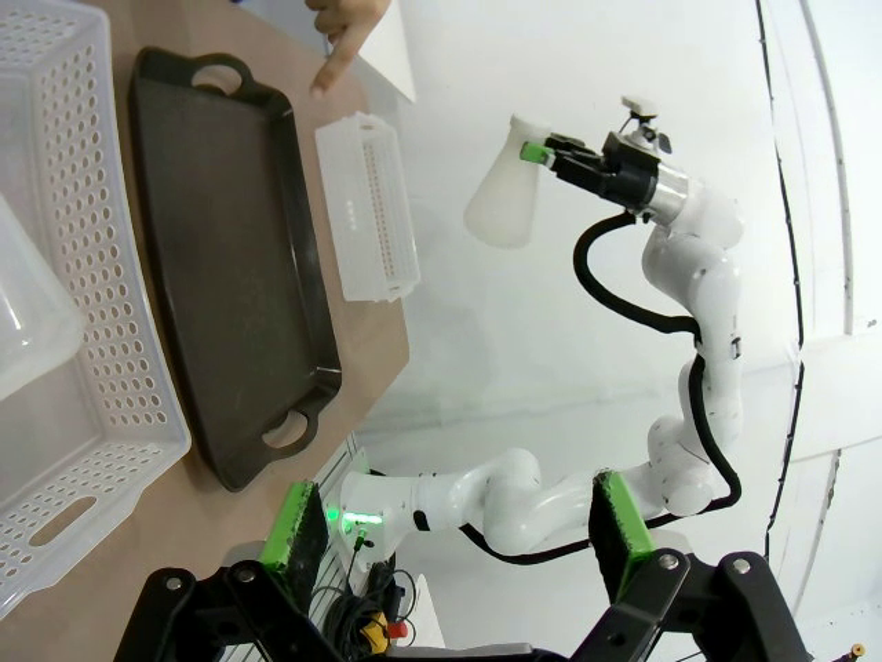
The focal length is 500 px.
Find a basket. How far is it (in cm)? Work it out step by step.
Location: (360, 159)
Edges: (353, 117), (383, 299)
Size in the image = √((383 - 353)² + (299 - 117)²) = 184 px
Actual size ≈ 27.5 cm
Depth = focal length × actual size / size in the image = 500 × 27.5 / 184 = 74.7 cm
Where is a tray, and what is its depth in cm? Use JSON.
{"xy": [228, 219], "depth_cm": 46.8}
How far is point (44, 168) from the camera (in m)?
0.240
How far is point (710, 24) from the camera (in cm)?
127.4
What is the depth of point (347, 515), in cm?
95.5
